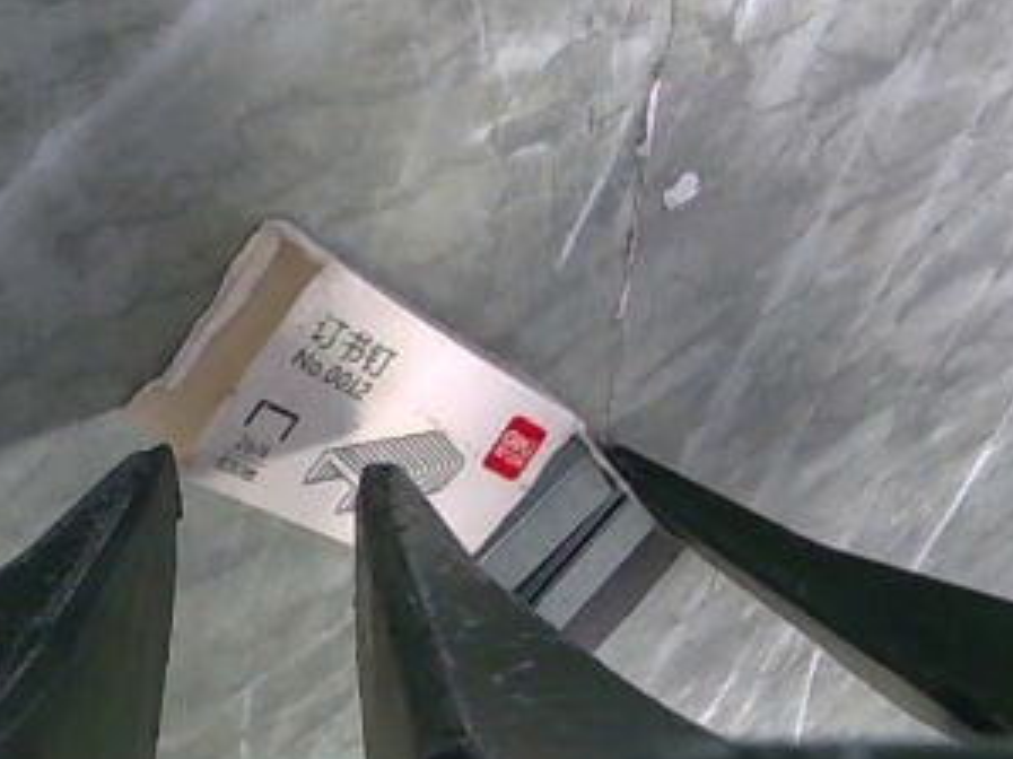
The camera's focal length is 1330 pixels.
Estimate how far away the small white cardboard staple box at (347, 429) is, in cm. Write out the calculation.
Actual size ≈ 3.3 cm
Edge pixels: (288, 519), (421, 318)
Size in pixels = sqrt((421 - 288)^2 + (519 - 318)^2) = 241 px
Distance from the camera = focal length * actual size / size in pixels = 1330 * 3.3 / 241 = 18.2 cm
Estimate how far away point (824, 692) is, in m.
0.324
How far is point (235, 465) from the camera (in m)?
0.172
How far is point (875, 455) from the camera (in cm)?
27.2
